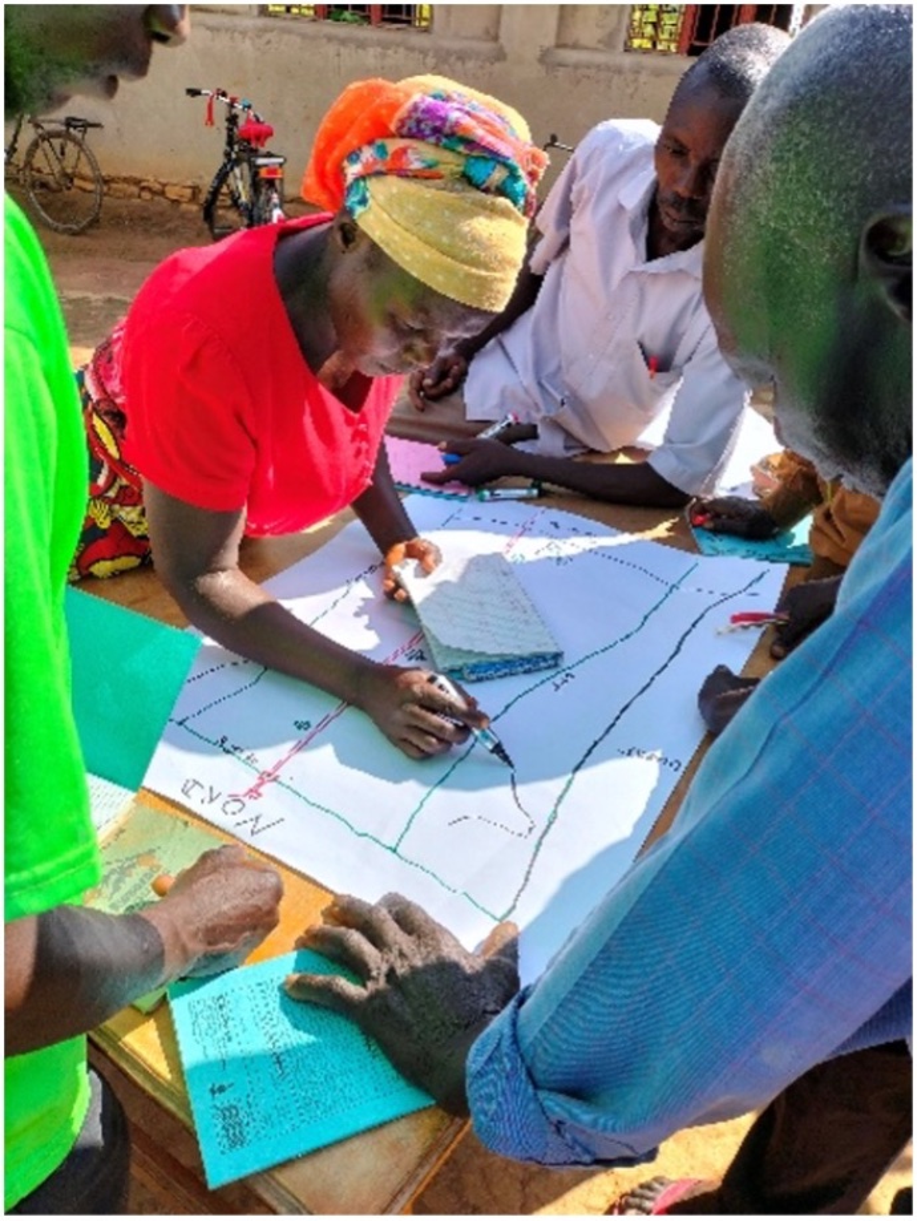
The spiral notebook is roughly 0.4 feet across.
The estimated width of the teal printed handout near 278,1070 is 0.6 feet.
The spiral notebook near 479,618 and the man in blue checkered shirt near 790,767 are 2.4 feet apart.
